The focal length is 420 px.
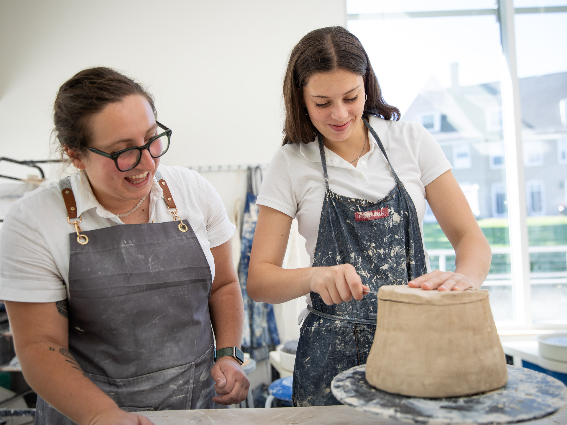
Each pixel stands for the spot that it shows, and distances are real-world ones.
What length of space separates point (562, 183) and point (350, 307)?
9.98ft

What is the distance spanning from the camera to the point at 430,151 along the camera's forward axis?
3.80 ft

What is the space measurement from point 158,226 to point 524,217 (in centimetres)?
304

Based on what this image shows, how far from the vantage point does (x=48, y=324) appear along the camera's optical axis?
3.30 ft

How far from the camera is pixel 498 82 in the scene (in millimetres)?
3352

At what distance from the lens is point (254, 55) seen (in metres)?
3.21

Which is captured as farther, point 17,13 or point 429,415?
point 17,13

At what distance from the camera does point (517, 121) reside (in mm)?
3243

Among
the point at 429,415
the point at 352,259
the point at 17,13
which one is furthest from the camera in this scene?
the point at 17,13

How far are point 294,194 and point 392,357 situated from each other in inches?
21.6

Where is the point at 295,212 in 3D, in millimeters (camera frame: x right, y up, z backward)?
(36, 0, -1194)

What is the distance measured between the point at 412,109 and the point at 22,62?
10.1 ft

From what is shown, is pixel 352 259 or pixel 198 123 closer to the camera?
pixel 352 259

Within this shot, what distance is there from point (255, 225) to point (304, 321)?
6.69 feet

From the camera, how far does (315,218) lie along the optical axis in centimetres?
114

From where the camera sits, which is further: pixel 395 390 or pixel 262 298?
pixel 262 298

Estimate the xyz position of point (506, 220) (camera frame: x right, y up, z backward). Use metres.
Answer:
(1.81, -0.07, -3.33)

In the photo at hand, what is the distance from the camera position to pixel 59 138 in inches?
42.7

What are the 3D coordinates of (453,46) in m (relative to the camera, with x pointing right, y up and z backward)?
(1.40, 1.37, -3.39)

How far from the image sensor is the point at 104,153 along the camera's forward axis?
3.30 feet

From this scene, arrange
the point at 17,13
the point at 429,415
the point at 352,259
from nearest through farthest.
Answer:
the point at 429,415 → the point at 352,259 → the point at 17,13

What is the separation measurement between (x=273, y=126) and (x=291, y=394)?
6.29ft

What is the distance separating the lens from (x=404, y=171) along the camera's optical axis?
1.15m
